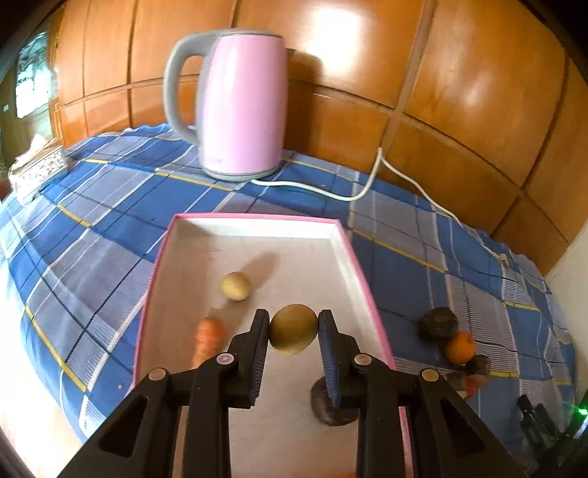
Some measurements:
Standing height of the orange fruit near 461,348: 0.033 m
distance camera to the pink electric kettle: 0.250 m
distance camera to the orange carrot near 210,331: 0.154 m
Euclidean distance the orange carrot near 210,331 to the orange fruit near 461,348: 0.245 m
